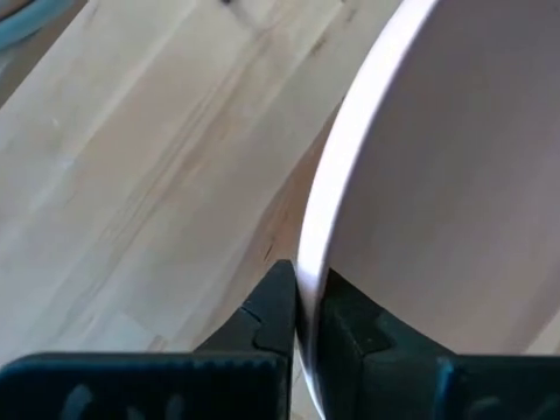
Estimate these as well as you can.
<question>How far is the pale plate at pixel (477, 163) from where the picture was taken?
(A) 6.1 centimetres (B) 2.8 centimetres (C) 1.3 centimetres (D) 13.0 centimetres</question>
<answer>D</answer>
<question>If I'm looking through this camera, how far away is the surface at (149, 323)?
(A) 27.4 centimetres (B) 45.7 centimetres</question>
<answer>A</answer>
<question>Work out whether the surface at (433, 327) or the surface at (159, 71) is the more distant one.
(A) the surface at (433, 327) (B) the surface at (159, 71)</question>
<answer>B</answer>
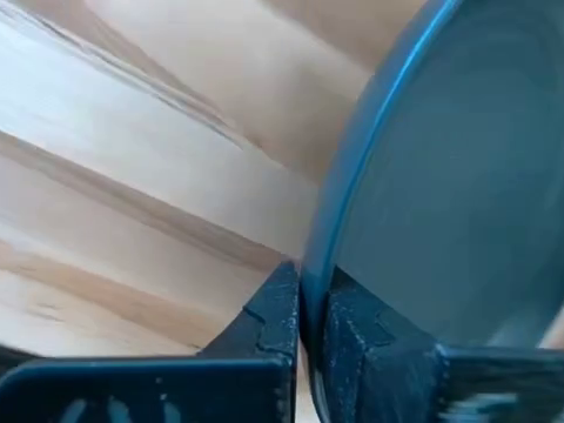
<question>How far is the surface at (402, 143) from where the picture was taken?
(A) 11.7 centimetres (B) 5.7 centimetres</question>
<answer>A</answer>
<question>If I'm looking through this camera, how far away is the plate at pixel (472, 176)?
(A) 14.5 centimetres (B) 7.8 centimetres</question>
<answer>A</answer>
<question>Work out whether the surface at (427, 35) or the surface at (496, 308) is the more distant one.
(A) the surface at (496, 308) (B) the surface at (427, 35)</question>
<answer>A</answer>
